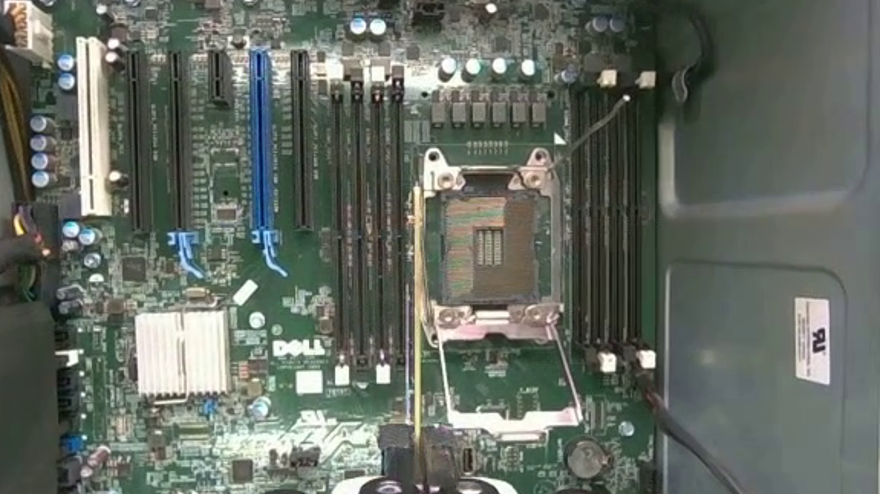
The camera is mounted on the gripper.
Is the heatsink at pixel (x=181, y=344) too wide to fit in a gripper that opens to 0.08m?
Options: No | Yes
No
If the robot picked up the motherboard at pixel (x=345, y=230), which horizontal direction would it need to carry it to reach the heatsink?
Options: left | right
left
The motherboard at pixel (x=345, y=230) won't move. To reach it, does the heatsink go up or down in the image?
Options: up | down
up
